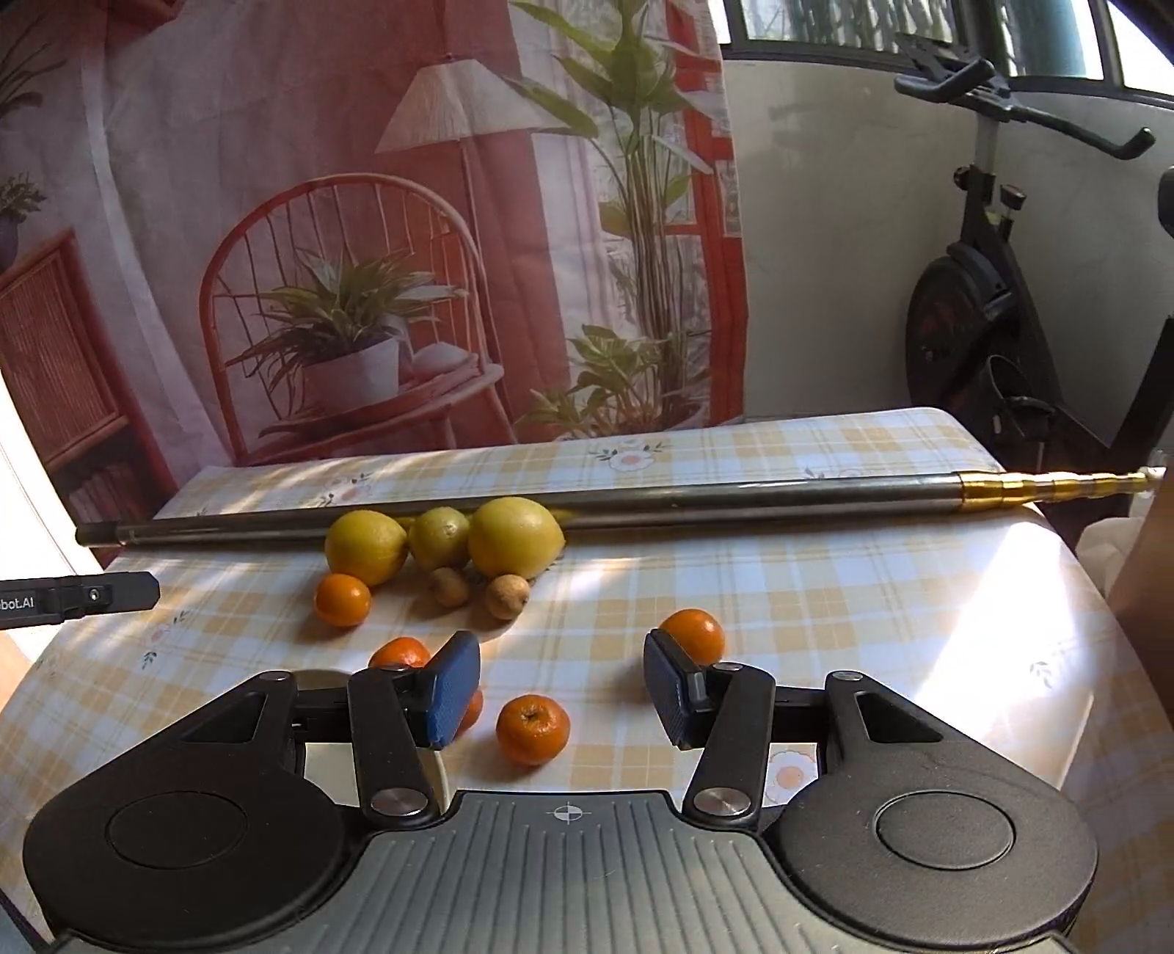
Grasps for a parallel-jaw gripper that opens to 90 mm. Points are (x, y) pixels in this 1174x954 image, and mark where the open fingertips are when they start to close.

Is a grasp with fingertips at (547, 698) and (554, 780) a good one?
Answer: Yes

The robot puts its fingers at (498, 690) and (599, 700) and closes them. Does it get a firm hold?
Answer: No

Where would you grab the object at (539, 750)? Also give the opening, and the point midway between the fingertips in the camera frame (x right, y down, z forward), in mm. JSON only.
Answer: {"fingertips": [[483, 758], [591, 718]], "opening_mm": 58, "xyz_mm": [-12, 112, 257]}

